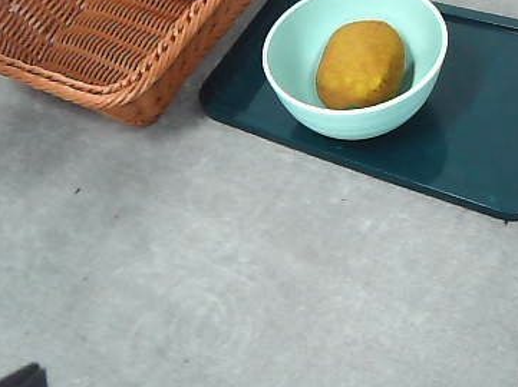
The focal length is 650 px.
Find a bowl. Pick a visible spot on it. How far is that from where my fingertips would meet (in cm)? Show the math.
Where the fingertips would meet: at (289, 382), depth ≈ 12.3 cm
Bowl: at (299, 35), depth ≈ 45.1 cm
Ahead = object depth - fingertip depth = 45.1 - 12.3 = 32.8 cm
Right of the fingertips ≈ 0.9 cm
Down from the fingertips ≈ -16.4 cm
Distance = √(ahead² + right² + down²) = √(32.8² + 0.9² + (-16.4)²) = 36.7 cm
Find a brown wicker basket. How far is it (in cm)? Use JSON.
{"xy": [79, 22], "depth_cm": 56.3}
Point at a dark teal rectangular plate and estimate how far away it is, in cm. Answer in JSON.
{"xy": [491, 144], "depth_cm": 42.7}
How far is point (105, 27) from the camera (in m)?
0.55
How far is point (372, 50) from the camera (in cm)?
42.7
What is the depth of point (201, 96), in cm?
49.9
